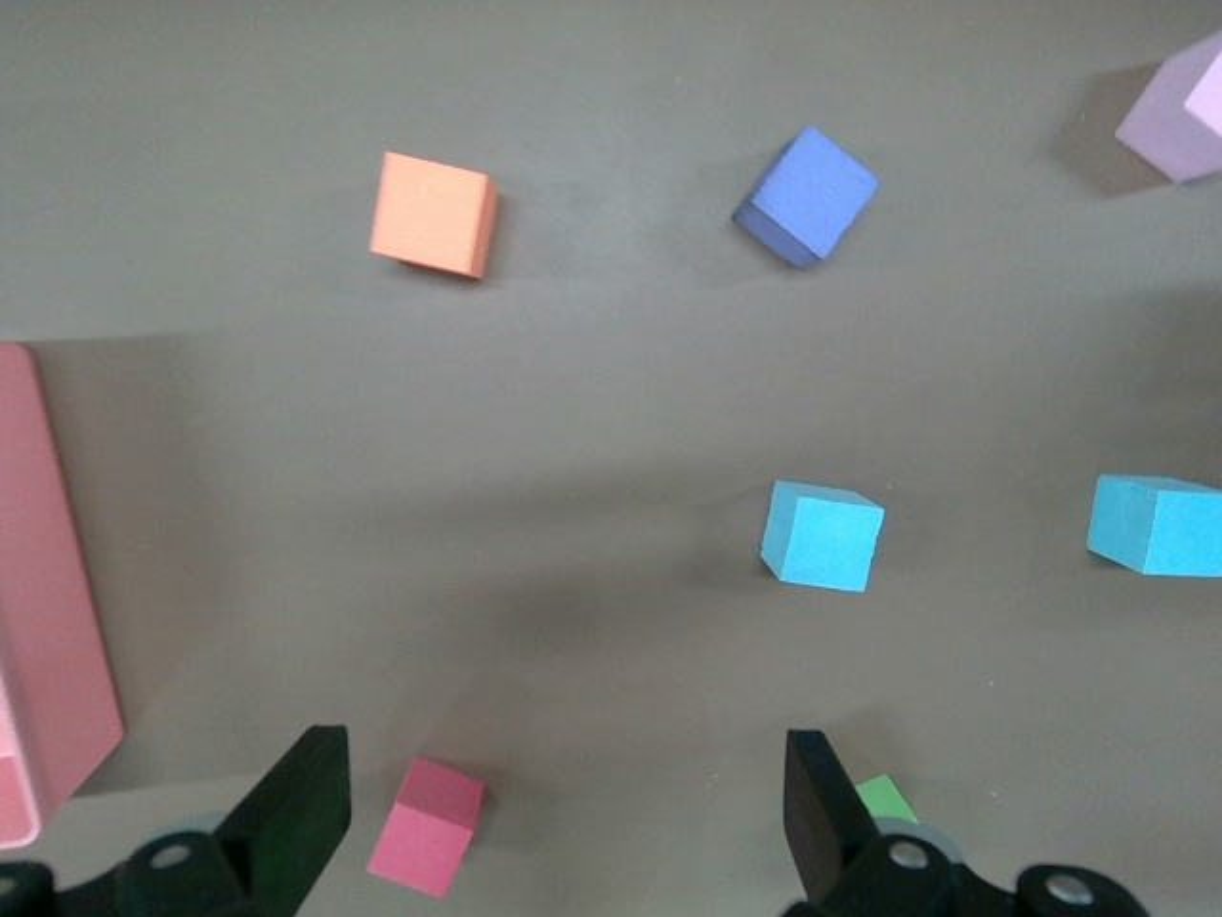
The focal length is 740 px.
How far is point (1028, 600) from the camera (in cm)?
57.1
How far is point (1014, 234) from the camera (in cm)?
52.1
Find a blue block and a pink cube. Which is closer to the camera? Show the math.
Blue block: at (812, 191), depth: about 45.1 cm
Pink cube: at (430, 826), depth: about 51.0 cm
Compare the depths: 45.1 < 51.0
Answer: blue block
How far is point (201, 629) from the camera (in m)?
0.541
